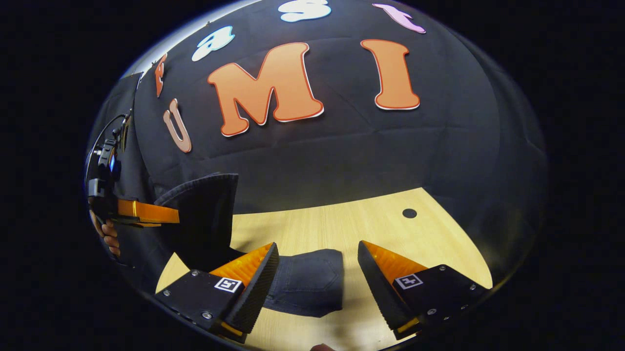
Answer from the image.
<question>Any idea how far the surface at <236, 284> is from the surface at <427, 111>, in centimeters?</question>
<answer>61.2 cm</answer>
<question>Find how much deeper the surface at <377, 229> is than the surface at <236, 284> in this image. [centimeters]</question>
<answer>35.5 cm</answer>
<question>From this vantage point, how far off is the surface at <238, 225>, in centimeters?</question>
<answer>58.1 cm</answer>
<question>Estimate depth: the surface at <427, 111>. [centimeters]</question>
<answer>36.5 cm</answer>
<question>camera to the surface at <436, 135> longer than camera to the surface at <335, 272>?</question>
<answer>Yes</answer>
